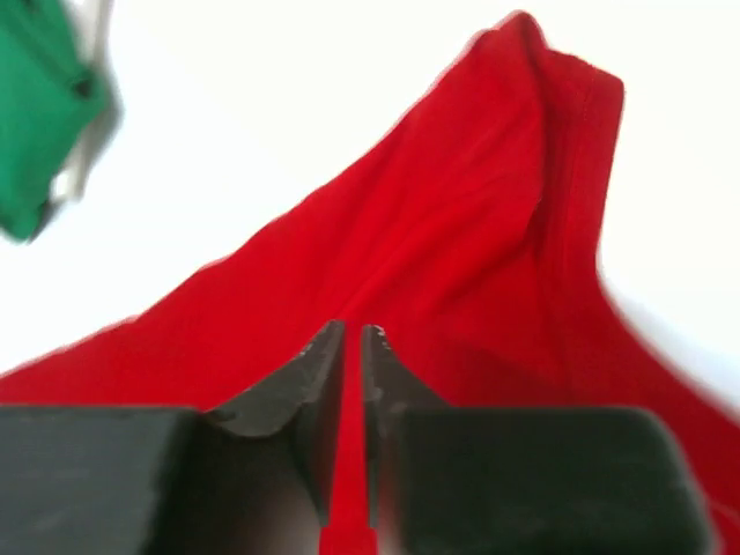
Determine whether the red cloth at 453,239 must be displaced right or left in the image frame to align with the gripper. left
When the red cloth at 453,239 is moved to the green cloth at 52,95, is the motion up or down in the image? up
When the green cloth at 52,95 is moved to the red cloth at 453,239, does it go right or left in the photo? right
